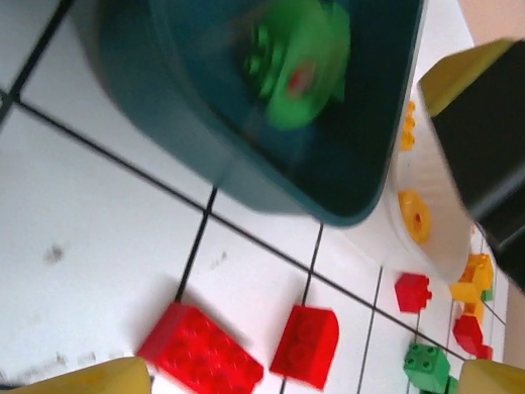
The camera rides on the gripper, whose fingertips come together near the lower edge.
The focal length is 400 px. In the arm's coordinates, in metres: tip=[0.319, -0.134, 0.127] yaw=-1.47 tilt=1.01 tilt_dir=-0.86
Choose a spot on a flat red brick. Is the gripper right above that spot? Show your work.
Flat red brick: pixel (201, 357)
Spot straight below the gripper: (78, 322)
Offset right in the image ≈ 0.048 m
Offset up in the image ≈ -0.021 m
Image right, in the arm's axes = (cos(yaw), sin(yaw)) = (cos(-1.47), sin(-1.47)) = (0.101, -0.995)
Image up, in the arm's axes = (-sin(yaw), cos(yaw)) = (0.995, 0.101)
Move = offset right · image right + offset up · image up = 0.048 · (0.101, -0.995) + (-0.021) · (0.995, 0.101) = (-0.016, -0.050) m
New position = tip + move = (0.319, -0.134) + (-0.016, -0.050) = (0.303, -0.184) m
Length of the move = √((-0.016)² + (-0.050)²) = 0.052 m
Lined up (within 0.02 m)? 0.052 ≥ 0.02, so no
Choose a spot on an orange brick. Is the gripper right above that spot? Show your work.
Orange brick: pixel (413, 212)
Spot straight below the gripper: (78, 322)
Offset right in the image ≈ 0.257 m
Offset up in the image ≈ 0.062 m
Image right, in the arm's axes = (cos(yaw), sin(yaw)) = (cos(-1.47), sin(-1.47)) = (0.101, -0.995)
Image up, in the arm's axes = (-sin(yaw), cos(yaw)) = (0.995, 0.101)
Move = offset right · image right + offset up · image up = 0.257 · (0.101, -0.995) + 0.062 · (0.995, 0.101) = (0.088, -0.249) m
New position = tip + move = (0.319, -0.134) + (0.088, -0.249) = (0.407, -0.383) m
Length of the move = √(0.088² + (-0.249)²) = 0.264 m
Lined up (within 0.02 m)? 0.264 ≥ 0.02, so no
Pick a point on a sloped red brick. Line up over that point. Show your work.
Sloped red brick: pixel (307, 345)
Spot straight below the gripper: (78, 322)
Offset right in the image ≈ 0.128 m
Offset up in the image ≈ -0.029 m
Image right, in the arm's axes = (cos(yaw), sin(yaw)) = (cos(-1.47), sin(-1.47)) = (0.101, -0.995)
Image up, in the arm's axes = (-sin(yaw), cos(yaw)) = (0.995, 0.101)
Move = offset right · image right + offset up · image up = 0.128 · (0.101, -0.995) + (-0.029) · (0.995, 0.101) = (-0.016, -0.130) m
New position = tip + move = (0.319, -0.134) + (-0.016, -0.130) = (0.303, -0.264) m
Length of the move = √((-0.016)² + (-0.130)²) = 0.131 m
Lined up before the move (within 0.02 m)? 0.131 ≥ 0.02, so no
